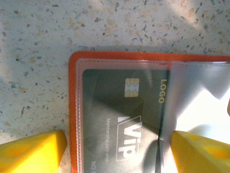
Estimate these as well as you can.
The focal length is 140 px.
(1) As the gripper's camera sees it, which way, up or down, to aim at the card holder at pixel (73, 108)?
a. up b. down
Solution: a.
(2) How far must the arm move sideways so the gripper is aligned with the card holder at pixel (73, 108)?
a. right by 27 millimeters b. left by 27 millimeters
Solution: b.
